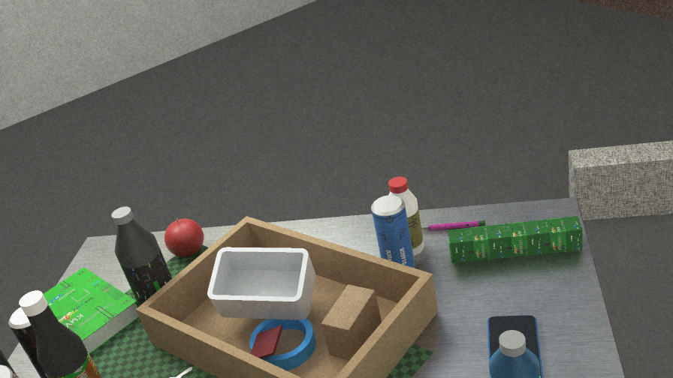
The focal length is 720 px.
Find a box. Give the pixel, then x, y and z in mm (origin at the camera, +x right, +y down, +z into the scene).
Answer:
(515, 239), at (285, 81, 1141)

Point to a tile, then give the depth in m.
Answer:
(267, 343), 1.039 m

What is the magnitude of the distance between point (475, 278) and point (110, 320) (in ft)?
1.950

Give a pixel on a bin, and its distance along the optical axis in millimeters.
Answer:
[262, 280], 1140 millimeters

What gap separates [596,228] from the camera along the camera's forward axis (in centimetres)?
219.7

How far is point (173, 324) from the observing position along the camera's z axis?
3.492 feet

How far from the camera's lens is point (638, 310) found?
6.207ft

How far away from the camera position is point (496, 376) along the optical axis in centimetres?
84.4

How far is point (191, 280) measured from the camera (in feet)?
3.851

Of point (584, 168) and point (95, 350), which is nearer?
point (95, 350)

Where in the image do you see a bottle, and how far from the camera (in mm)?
[139, 256], 1105 mm

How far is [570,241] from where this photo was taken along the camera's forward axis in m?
1.136

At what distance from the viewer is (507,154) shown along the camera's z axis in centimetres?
263.5

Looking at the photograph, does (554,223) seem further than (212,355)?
Yes

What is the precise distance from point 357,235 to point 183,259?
325 mm

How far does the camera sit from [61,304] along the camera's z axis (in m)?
1.228

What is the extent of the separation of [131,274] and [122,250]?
0.044 meters

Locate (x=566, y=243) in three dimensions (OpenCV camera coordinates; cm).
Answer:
(36.6, 8.7, 113.8)

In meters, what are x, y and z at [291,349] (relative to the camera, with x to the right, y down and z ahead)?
(-0.067, 0.242, 1.076)

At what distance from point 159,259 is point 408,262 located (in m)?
0.397

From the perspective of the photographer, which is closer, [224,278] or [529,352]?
[529,352]
